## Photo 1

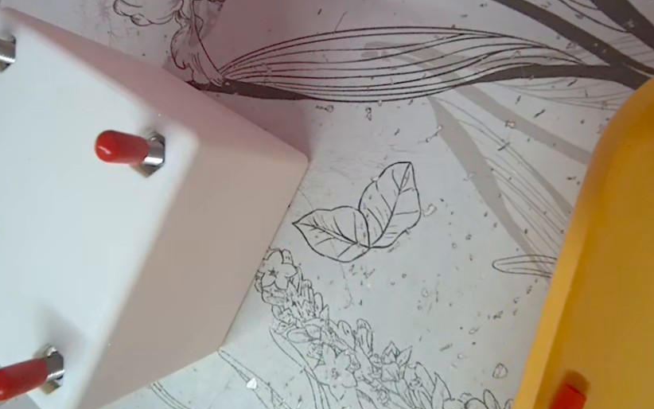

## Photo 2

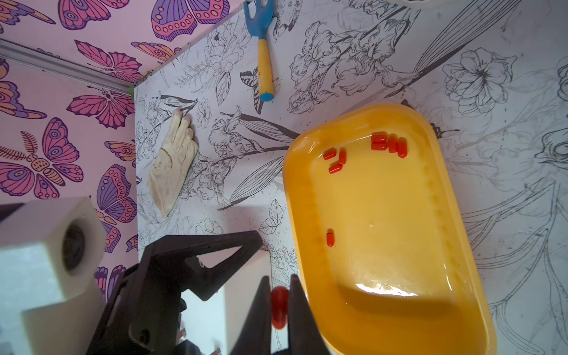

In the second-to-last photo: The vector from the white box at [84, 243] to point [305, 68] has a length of 14.2 cm.
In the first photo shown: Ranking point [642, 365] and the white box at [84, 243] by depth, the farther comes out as point [642, 365].
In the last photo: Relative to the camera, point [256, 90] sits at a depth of 37.7 cm.
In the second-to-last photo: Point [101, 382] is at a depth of 19.3 cm.
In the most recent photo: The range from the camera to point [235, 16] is 40.9 cm.
